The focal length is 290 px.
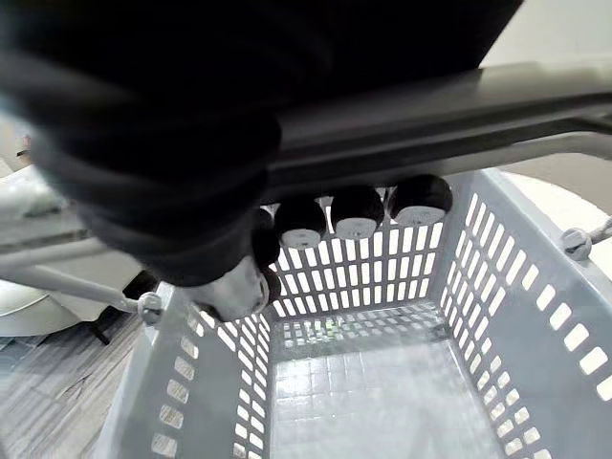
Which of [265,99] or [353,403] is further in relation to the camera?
[353,403]

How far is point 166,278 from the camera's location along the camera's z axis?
72mm

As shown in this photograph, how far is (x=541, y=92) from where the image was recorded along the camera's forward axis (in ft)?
0.21

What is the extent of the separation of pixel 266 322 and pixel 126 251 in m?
0.34

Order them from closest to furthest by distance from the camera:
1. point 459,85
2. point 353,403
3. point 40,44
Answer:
point 40,44 → point 459,85 → point 353,403

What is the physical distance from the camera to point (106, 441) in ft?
0.45

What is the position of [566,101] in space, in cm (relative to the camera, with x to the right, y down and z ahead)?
(6.2, -3.2, 6.7)

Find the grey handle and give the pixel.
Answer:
(459, 125)

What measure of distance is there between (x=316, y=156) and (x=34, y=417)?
137.7 centimetres

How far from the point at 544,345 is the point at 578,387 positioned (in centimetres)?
3.1

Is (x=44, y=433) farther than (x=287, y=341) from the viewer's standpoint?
Yes

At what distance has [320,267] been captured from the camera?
33.9cm

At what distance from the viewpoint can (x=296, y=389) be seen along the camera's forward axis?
33.5cm

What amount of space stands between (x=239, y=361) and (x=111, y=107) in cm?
27.0

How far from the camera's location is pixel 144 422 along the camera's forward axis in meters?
0.15

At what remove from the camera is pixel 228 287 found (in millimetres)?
85

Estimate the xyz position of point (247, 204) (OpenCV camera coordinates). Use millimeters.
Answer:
(-11, -8, 62)

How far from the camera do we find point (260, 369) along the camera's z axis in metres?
0.32
